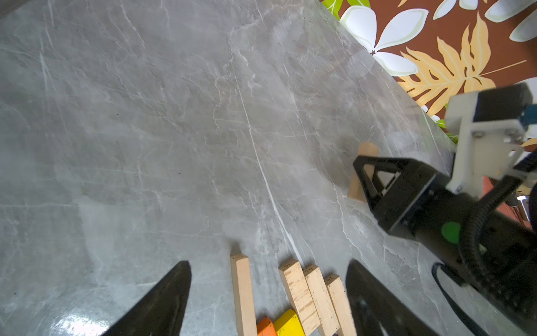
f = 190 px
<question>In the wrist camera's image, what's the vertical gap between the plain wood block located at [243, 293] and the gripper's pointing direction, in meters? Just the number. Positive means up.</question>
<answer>-0.111</answer>
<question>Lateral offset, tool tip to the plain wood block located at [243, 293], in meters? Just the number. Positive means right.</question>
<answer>-0.025</answer>
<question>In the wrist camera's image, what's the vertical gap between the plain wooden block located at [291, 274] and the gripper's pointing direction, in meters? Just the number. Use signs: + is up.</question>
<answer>-0.127</answer>
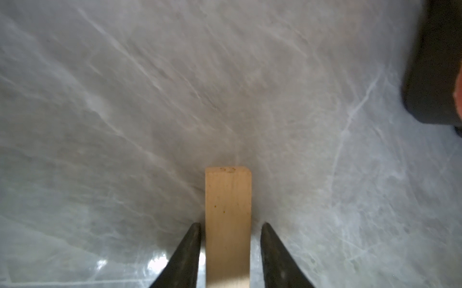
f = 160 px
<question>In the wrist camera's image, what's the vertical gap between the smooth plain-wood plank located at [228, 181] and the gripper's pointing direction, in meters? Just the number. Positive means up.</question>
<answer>+0.032</answer>
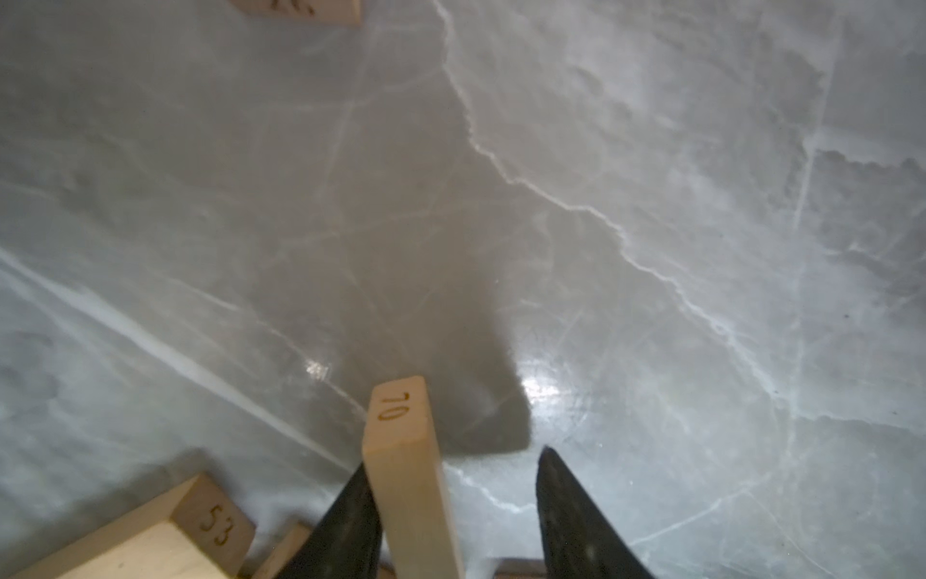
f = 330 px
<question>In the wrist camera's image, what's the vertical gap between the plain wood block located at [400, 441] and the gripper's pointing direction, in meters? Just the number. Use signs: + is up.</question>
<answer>+0.024</answer>
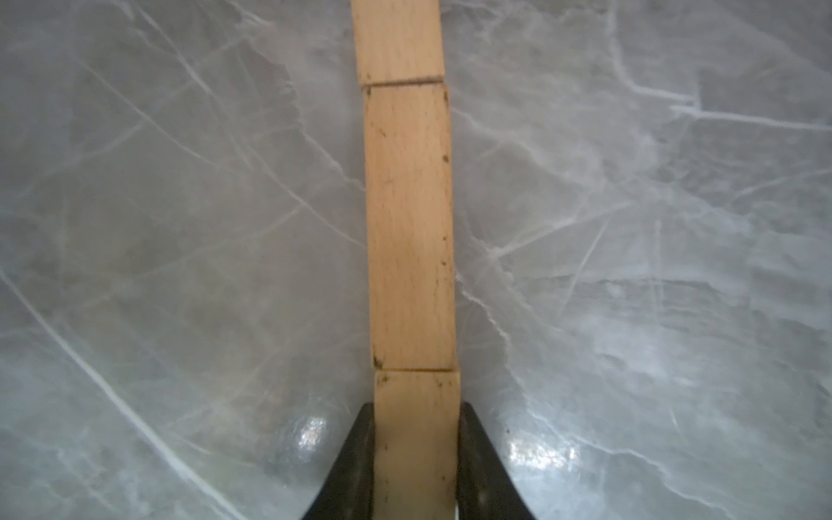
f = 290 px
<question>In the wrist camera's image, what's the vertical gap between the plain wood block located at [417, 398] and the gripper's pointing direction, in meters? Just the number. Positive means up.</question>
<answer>+0.017</answer>
